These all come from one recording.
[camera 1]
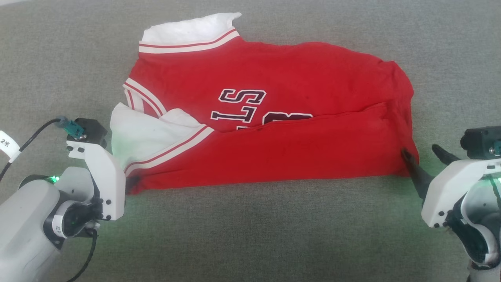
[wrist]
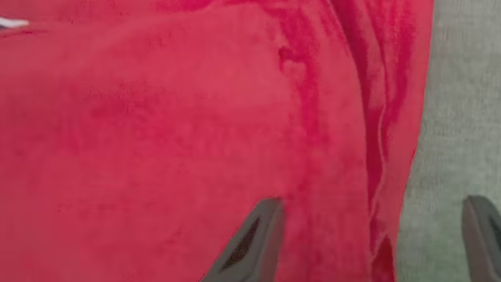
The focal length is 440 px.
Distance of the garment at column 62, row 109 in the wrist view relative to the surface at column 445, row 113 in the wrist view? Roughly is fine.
As the crow flies, the surface at column 445, row 113 in the wrist view to the garment at column 62, row 109 in the wrist view is 12 cm.
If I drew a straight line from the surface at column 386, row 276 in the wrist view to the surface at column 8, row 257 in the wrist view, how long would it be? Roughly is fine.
The direct distance between the surface at column 386, row 276 in the wrist view and the surface at column 8, row 257 in the wrist view works out to 12 cm.
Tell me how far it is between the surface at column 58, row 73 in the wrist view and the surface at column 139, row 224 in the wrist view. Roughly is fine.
The surface at column 58, row 73 in the wrist view and the surface at column 139, row 224 in the wrist view are 5 cm apart.
